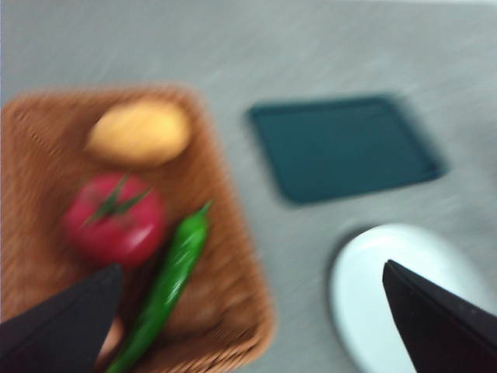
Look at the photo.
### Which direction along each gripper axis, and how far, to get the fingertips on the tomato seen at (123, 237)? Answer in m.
left by 0.108 metres, then down by 0.069 metres, then forward by 0.152 metres

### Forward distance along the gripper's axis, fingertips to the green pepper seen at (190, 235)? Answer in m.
0.194 metres

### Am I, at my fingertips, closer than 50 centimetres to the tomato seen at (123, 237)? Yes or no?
yes

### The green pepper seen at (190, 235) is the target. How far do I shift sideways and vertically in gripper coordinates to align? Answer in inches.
left by 2.4 inches, then down by 3.5 inches

